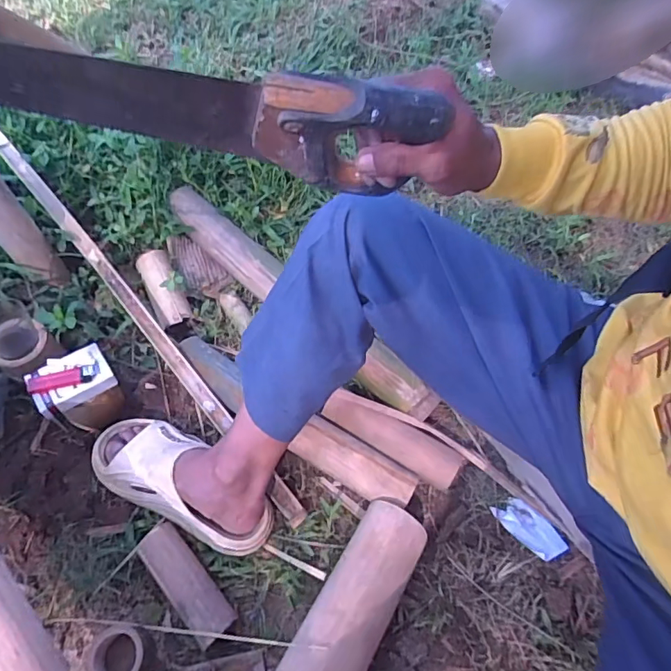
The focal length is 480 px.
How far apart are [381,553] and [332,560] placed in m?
0.10

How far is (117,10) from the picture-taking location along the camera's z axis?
43.74 inches

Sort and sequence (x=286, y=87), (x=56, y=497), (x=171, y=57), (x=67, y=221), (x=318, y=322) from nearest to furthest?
(x=286, y=87) → (x=318, y=322) → (x=56, y=497) → (x=67, y=221) → (x=171, y=57)

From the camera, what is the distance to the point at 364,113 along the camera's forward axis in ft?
0.97

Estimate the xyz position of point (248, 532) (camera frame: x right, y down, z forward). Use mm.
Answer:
(-115, 258, 636)

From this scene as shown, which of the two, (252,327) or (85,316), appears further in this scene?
(85,316)

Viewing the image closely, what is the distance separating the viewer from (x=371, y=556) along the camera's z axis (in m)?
0.60

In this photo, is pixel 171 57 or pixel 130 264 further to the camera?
pixel 171 57

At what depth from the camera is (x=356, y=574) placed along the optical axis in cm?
59.1

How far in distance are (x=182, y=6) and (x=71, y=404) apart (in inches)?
39.59

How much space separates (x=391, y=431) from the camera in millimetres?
718

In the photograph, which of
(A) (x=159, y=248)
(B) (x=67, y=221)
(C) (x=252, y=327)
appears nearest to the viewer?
(C) (x=252, y=327)

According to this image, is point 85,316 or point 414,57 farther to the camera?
point 414,57

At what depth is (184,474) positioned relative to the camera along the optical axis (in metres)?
0.62

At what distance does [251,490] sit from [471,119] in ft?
1.63

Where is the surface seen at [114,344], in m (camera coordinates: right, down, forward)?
(-0.368, 0.014, 0.799)

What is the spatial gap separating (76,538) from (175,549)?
143 mm

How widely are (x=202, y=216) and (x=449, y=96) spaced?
0.63 metres

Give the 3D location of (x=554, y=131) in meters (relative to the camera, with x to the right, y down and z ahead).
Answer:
(0.167, -0.156, 0.362)

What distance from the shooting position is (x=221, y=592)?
0.60 metres

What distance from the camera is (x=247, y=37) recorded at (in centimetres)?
108.9

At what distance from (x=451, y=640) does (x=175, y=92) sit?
0.69 m

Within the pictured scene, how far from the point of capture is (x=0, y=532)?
0.66 metres
